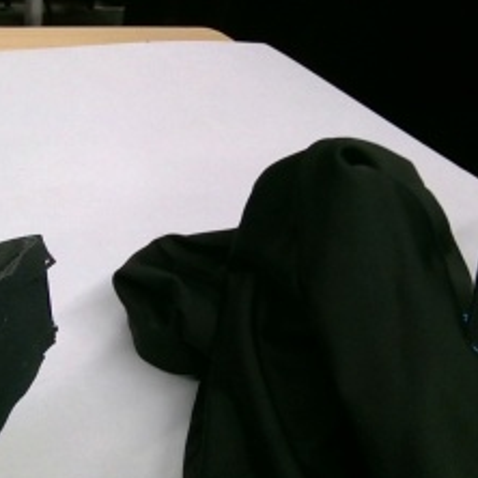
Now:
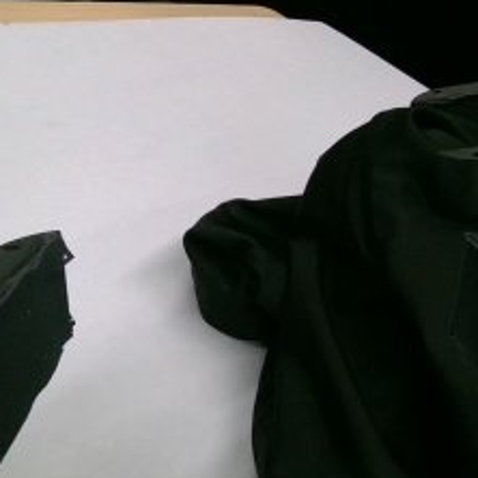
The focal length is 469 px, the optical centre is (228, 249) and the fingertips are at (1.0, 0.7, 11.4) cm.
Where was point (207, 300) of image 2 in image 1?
[140, 336]
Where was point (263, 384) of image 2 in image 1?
[195, 419]
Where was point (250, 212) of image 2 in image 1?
[183, 247]
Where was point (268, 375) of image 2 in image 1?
[198, 410]
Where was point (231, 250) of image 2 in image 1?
[160, 289]
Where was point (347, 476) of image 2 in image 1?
out of view
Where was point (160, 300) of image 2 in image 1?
[94, 337]
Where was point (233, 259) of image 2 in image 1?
[163, 297]
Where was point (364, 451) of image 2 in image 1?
out of view
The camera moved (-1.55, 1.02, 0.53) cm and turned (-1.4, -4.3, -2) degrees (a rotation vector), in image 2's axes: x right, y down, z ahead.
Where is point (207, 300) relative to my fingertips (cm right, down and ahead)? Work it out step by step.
In image 1: (140, 336)
Lens distortion: small
Corrected for the turn = (140, 336) rotated by (1.4, 4.3, 2) degrees = (174, 321)
Shift in x = 174 − 207 = -33 px
Pixels from centre = 174 − 228 = -54 px
Depth = (focal length × move right − pixels from centre × move ahead) / shift = (469 × (-1.55) − (-54) × 0.53) / (-33) = (-726.95 − (-28.62)) / (-33) = -698.33 / (-33) = 21.2 cm
Right of the camera = (x − centre x) × depth / focal length = (207 − 228) × 21.2 / 469 = -0.9 cm
Down from the camera = (y − centre y) × depth / focal length = (300 − 249) × 21.2 / 469 = 2.3 cm
Offset = (right, down, depth) − fingertips = (-0.9, 2.3, 21.2) − (1.0, 0.7, 11.4) = (-1.9, 1.6, 9.8) cm
Is that point where the fingertips would close? no
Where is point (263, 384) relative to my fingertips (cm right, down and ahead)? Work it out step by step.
In image 1: (195, 419)
Lens distortion: small
Corrected for the turn = (195, 419) rotated by (1.4, 4.3, 2) degrees = (225, 405)
Shift in x = 225 − 263 = -38 px
Pixels from centre = 225 − 228 = -3 px
Depth = (focal length × move right − pixels from centre × move ahead) / shift = (469 × (-1.55) − (-3) × 0.53) / (-38) = (-726.95 − (-1.59)) / (-38) = -725.36 / (-38) = 19.1 cm
Right of the camera = (x − centre x) × depth / focal length = (263 − 228) × 19.1 / 469 = 1.4 cm
Down from the camera = (y − centre y) × depth / focal length = (384 − 249) × 19.1 / 469 = 5.5 cm
Offset = (right, down, depth) − fingertips = (1.4, 5.5, 19.1) − (1.0, 0.7, 11.4) = (0.4, 4.8, 7.7) cm
Is that point where the fingertips would close? no
